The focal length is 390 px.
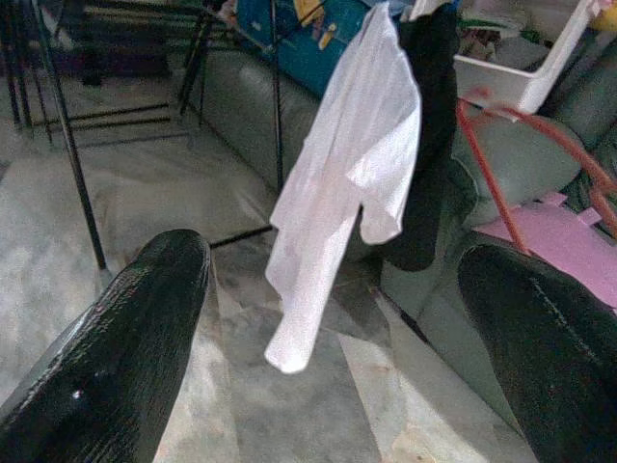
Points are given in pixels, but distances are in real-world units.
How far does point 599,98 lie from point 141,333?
1155mm

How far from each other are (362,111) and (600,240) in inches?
26.55

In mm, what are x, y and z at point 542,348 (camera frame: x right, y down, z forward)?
(41, 21, 70)

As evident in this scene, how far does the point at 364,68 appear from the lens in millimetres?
575

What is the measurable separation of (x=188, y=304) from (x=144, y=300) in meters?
0.014

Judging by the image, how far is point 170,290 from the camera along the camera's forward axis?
7.3cm

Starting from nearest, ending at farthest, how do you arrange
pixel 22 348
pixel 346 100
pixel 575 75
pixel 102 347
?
pixel 102 347
pixel 346 100
pixel 22 348
pixel 575 75

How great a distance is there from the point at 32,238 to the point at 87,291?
0.769 ft

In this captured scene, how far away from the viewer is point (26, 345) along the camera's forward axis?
0.809 metres

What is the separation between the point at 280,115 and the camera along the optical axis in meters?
1.225

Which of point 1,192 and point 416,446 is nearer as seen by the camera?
point 416,446

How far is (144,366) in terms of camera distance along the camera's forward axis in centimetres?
6.3

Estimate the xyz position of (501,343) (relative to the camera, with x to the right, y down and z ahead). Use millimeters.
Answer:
(40, 24, 82)

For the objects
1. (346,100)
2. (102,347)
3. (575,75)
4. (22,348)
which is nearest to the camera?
(102,347)

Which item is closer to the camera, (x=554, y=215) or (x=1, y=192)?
(x=554, y=215)

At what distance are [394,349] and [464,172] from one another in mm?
487

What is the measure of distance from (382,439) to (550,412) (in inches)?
34.83

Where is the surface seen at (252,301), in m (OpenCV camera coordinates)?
(-0.157, 0.187, 1.022)

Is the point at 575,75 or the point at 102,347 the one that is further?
the point at 575,75

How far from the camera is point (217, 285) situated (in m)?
1.032

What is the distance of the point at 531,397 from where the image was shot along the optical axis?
7.3cm

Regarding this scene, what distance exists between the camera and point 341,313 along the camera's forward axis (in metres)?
1.061

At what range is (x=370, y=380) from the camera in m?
0.935
